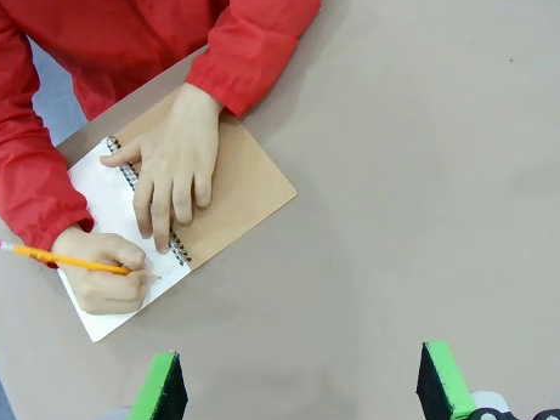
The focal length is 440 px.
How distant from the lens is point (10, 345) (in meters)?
0.466

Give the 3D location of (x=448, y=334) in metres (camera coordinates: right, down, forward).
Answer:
(0.167, 0.121, 0.399)

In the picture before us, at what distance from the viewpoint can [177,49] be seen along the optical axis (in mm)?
567

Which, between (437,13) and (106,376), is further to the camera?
(437,13)

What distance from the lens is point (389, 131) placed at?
1.552 ft

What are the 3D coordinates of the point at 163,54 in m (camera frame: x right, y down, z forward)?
(-0.158, -0.215, 0.563)

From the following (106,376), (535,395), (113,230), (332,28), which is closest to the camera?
(535,395)

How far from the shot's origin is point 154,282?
45.9 centimetres

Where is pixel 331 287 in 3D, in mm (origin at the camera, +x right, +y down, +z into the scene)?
(51, 77, 432)

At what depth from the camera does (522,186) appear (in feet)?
1.413

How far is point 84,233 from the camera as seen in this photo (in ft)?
1.446

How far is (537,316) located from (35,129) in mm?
606

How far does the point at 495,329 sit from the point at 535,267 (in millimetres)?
79

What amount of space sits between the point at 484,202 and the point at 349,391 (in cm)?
23.9

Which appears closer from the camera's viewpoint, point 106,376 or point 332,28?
point 106,376

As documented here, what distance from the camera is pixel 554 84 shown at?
0.459m

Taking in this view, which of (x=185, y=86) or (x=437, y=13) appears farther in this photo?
(x=437, y=13)

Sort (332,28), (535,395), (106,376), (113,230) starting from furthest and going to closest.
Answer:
(332,28), (113,230), (106,376), (535,395)

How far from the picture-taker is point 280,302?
43.5 centimetres

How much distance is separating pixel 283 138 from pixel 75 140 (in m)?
0.279

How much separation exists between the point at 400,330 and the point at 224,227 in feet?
0.694

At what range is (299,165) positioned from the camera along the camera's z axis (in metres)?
0.477

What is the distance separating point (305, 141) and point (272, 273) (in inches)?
5.93
